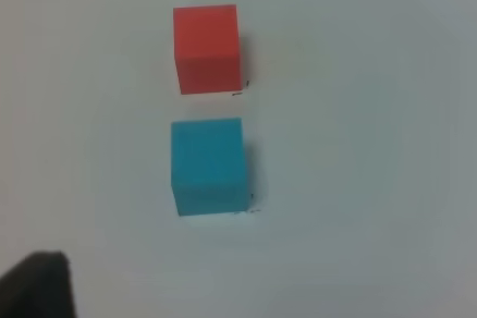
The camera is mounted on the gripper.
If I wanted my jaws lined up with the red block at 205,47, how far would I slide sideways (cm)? Left: 4.1 cm.
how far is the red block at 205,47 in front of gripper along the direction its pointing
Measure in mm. 287 mm.
